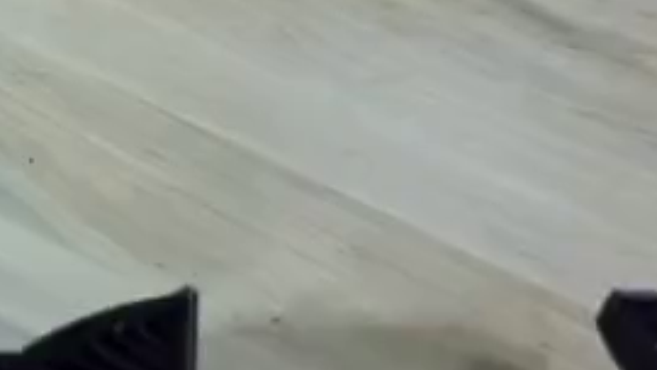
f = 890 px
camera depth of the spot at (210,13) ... 19.6 in
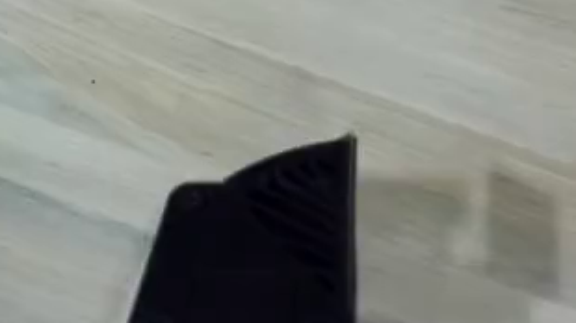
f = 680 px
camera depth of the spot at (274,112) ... 18.4 in
